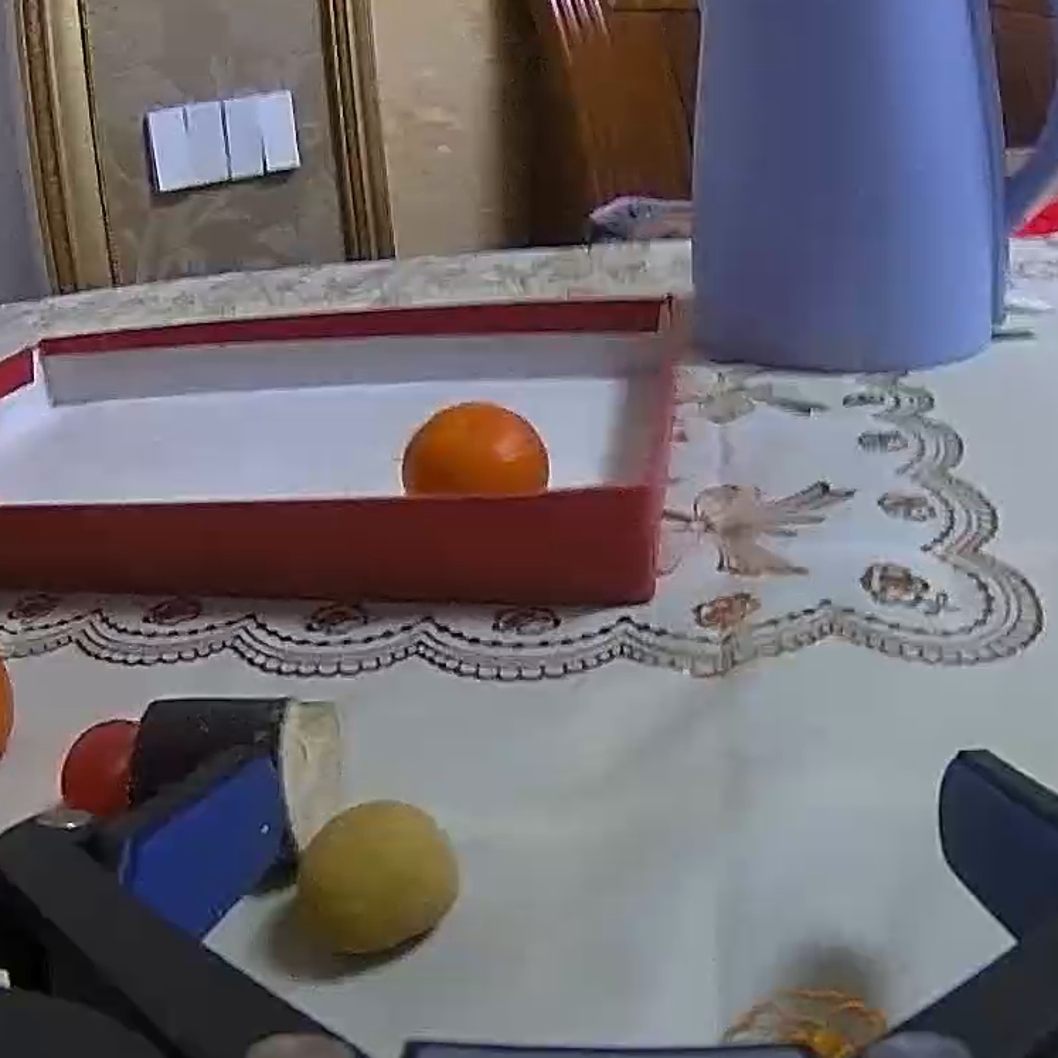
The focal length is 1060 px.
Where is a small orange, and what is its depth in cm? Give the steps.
Pixel: (478, 451)
Edges: (404, 449), (547, 449)
Size in the image = 547 - 404 = 143 px
Physical size ≈ 4.3 cm
Distance from the camera = focal length * physical size / size in the image = 1060 * 4.3 / 143 = 31.9 cm
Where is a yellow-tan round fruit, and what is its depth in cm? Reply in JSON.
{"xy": [374, 876], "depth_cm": 16.4}
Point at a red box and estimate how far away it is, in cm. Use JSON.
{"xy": [244, 547], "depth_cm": 28.4}
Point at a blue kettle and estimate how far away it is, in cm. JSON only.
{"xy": [846, 129], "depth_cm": 42.8}
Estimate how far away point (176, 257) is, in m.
1.08
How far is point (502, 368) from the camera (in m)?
0.45
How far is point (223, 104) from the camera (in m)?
1.06
